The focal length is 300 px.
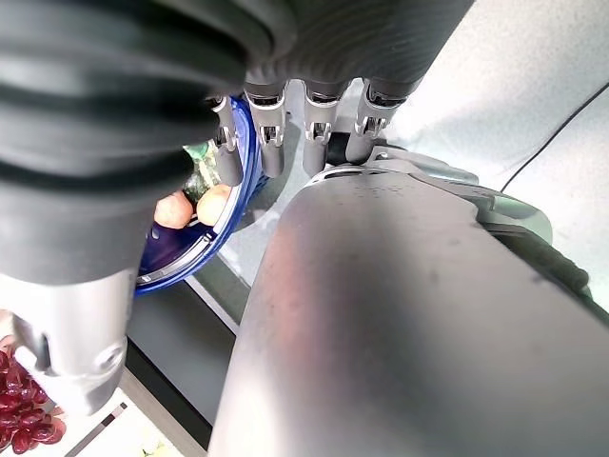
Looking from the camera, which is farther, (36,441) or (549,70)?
(549,70)

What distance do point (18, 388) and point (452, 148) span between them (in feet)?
2.828

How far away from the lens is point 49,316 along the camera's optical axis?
58mm

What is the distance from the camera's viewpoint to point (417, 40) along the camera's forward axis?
71 mm

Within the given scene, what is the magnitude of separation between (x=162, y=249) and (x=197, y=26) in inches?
20.94

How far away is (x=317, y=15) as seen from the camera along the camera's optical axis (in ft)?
0.198

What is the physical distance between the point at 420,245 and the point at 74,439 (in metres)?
0.584

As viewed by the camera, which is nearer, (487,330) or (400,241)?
(487,330)

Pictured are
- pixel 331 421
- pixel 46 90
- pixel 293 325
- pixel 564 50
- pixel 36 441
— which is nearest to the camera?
pixel 46 90

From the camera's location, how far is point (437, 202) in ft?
0.413

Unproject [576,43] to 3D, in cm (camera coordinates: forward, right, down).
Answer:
(59.1, 56.1, -39.1)

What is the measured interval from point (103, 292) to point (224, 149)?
99 mm

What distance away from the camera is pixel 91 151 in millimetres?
44

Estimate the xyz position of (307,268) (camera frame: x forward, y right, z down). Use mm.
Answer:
(94, 6, 8)

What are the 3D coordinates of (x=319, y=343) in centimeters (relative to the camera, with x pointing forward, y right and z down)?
(7.6, 0.8, 2.5)

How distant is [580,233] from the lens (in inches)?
26.62

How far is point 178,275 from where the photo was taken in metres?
0.440

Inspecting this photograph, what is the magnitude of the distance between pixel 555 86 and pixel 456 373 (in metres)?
0.817

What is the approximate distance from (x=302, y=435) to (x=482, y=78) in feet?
2.576

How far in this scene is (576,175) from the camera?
2.112 ft

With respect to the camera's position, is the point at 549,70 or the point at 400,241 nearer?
the point at 400,241

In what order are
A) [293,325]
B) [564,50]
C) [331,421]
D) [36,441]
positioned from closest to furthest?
[331,421], [293,325], [36,441], [564,50]

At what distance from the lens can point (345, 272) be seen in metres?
0.095
